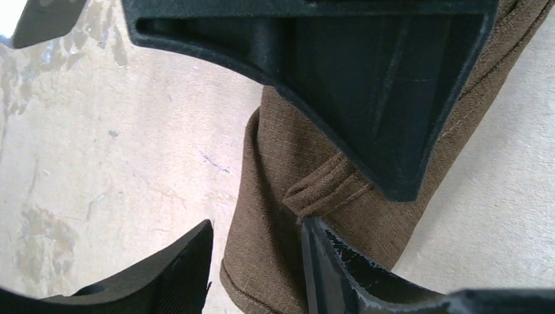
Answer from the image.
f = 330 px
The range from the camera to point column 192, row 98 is 23 centimeters.
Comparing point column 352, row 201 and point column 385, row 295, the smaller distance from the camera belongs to point column 385, row 295.
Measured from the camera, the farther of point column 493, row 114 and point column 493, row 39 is point column 493, row 114.
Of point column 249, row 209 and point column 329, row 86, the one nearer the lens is point column 329, row 86.
